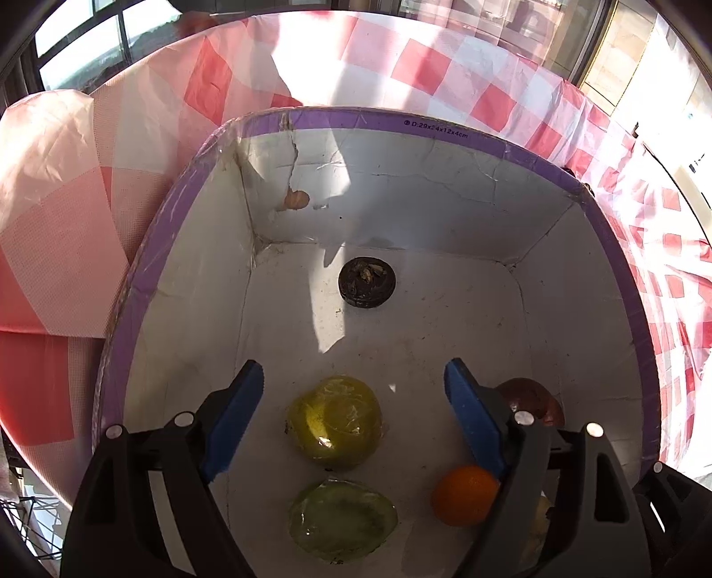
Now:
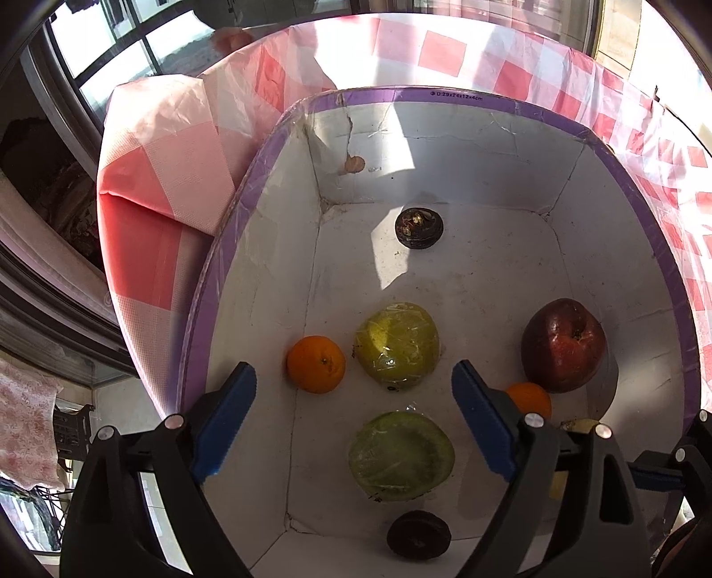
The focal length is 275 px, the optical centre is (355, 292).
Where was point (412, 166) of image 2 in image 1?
[366, 206]
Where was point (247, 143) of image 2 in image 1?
[157, 183]
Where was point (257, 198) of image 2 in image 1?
[158, 275]
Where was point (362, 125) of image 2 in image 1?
[310, 154]
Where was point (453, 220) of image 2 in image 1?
[408, 271]
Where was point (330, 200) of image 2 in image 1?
[265, 238]
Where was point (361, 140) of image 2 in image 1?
[307, 173]
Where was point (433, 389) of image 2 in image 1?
[374, 468]
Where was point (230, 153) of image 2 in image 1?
[125, 209]
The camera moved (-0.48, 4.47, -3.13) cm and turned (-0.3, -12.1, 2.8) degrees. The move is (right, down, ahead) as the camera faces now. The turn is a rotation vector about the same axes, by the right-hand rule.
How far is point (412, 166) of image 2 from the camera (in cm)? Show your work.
In image 1: (366, 206)
Lens distortion: too large to triangulate
Depth by eye ≈ 21.1 cm
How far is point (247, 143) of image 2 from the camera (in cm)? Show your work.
In image 1: (157, 183)
Lens distortion: too large to triangulate
Depth by eye ≈ 13.4 cm
